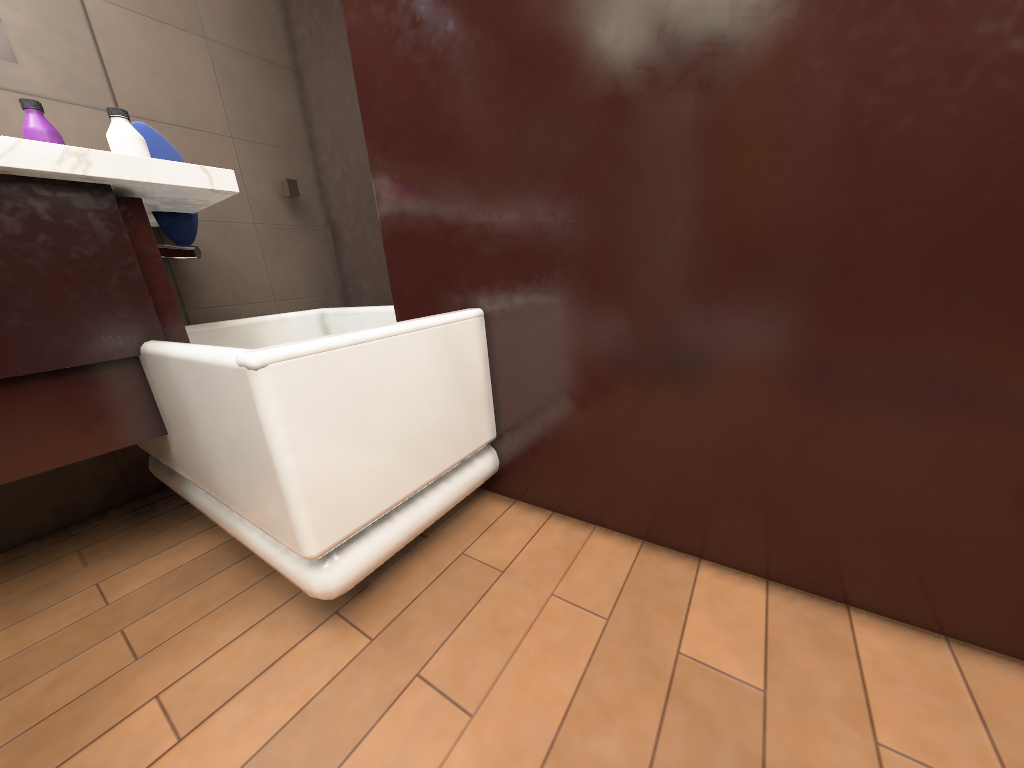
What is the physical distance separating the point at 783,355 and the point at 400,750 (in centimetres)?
83.0

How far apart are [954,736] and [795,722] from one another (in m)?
0.188

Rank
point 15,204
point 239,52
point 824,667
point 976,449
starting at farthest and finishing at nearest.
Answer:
point 239,52 → point 15,204 → point 824,667 → point 976,449

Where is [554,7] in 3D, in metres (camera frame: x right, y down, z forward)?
(0.075, -0.663, 0.652)

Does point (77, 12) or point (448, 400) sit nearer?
point (448, 400)

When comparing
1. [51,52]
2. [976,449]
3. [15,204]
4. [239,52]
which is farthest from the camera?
[239,52]

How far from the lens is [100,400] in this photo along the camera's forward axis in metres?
0.810

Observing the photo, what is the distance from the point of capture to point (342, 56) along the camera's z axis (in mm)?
1385

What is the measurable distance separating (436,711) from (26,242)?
43.72 inches

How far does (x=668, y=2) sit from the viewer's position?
0.565 metres

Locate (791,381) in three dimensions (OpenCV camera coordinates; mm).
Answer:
(464, -4, 614)

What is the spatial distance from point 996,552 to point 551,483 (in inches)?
28.99

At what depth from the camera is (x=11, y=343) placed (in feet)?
2.267

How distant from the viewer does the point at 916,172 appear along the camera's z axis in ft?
1.565

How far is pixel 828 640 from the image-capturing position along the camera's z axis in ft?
2.018

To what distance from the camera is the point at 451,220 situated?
0.905m

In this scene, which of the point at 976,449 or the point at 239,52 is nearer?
the point at 976,449

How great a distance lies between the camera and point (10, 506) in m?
1.040

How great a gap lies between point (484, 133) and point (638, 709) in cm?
107.2

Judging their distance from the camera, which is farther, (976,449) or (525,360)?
(525,360)

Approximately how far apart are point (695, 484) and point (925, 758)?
419mm

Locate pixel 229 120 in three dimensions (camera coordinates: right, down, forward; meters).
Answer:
(-1.044, -0.973, 1.368)

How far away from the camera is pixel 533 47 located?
690 millimetres
